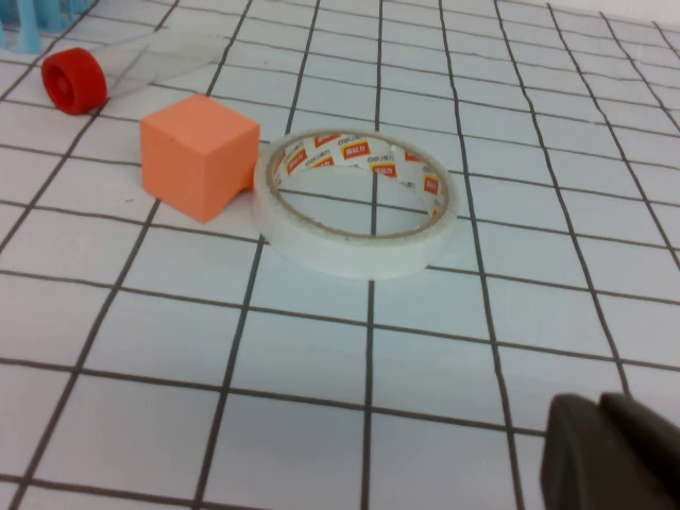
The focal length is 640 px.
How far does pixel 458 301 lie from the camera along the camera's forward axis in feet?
0.861

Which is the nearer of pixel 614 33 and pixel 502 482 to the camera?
pixel 502 482

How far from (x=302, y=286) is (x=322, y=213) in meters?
0.050

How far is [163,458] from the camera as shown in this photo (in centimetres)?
19.2

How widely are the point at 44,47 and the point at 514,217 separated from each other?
27.8cm

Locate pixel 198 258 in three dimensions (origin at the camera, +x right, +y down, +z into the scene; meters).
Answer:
(-0.054, -0.002, 0.258)

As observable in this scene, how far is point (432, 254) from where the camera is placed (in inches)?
10.74

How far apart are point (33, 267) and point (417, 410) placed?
5.91 inches

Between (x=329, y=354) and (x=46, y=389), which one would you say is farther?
(x=329, y=354)

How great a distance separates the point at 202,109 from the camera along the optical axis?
0.274 m

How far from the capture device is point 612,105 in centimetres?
42.4

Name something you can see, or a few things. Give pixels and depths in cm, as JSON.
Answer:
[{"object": "orange cube", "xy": [199, 154], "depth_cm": 25.4}, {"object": "tape roll", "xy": [356, 202], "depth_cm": 30.2}]

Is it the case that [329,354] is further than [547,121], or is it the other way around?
[547,121]

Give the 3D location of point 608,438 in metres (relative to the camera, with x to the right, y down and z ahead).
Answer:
(0.040, 0.026, 0.094)

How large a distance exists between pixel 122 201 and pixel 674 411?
0.767 feet

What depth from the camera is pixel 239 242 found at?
0.884 feet

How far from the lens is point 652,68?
485 millimetres

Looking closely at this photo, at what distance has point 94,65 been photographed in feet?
1.035
